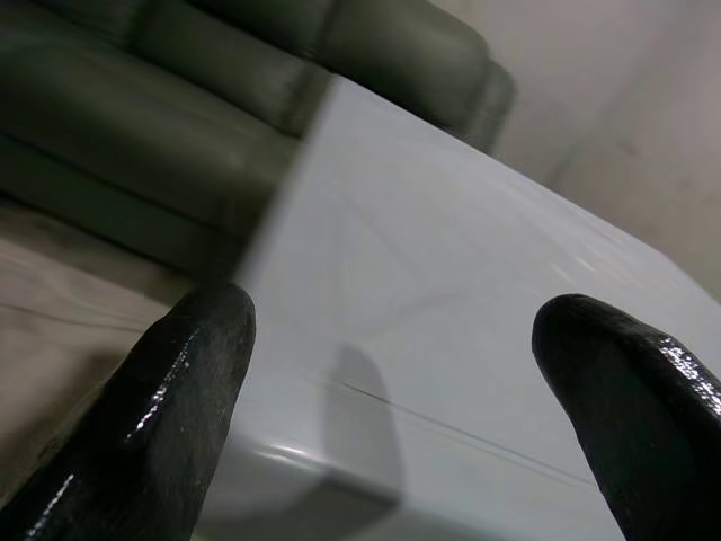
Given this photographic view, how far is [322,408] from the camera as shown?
15.0cm

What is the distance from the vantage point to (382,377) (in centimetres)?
17.9

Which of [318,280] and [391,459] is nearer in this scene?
[391,459]

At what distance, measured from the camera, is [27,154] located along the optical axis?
95.7cm

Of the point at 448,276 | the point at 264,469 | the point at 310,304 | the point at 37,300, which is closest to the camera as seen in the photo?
the point at 264,469

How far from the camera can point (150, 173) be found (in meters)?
0.94

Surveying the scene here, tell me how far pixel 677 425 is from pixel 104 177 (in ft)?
3.62

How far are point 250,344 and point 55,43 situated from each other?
1.21 meters

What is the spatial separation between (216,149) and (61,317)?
18.67 inches

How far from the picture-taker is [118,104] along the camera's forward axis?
0.92 m

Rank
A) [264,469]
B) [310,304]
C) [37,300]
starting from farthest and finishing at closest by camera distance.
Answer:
[37,300] → [310,304] → [264,469]

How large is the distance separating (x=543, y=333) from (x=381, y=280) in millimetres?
149

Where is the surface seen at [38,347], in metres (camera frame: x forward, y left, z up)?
(0.870, 0.640, -0.149)

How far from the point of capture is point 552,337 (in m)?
0.10

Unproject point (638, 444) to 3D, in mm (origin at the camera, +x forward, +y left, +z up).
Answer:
(69, -42, -27)

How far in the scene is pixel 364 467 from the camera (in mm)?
138

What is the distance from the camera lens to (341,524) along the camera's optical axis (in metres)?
0.14

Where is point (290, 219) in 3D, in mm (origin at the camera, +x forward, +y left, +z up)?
(253, 43, 29)

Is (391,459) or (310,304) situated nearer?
(391,459)

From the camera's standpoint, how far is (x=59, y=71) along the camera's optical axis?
2.941 ft

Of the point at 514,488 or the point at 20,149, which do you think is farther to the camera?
the point at 20,149

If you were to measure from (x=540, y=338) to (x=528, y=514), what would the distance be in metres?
0.09
